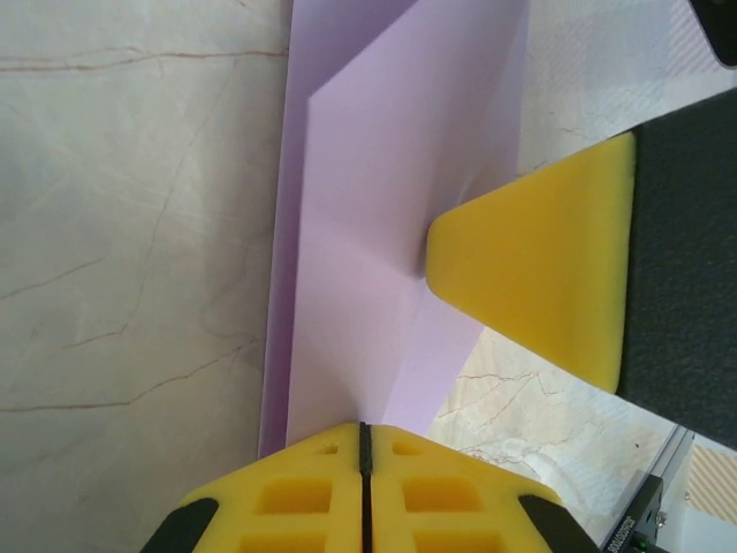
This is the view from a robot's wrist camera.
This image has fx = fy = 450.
How far does the camera sit from point 261,189, in cm?
8.6
which is nearer, point 603,173 or point 515,425
point 603,173
Please tell me the depth of point 149,525 as seen from the camera. I need it in cm.
7.9
How far away from the viewer does point 333,98 sit, in cm?
9.4
